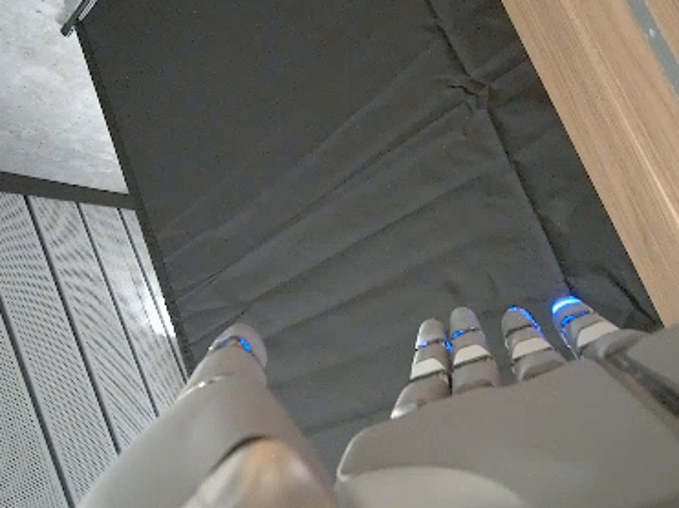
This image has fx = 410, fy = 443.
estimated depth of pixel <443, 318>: 68.5 cm
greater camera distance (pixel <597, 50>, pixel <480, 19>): pixel <480, 19>
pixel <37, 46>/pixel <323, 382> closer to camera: pixel <323, 382>
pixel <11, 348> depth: 128.7 cm
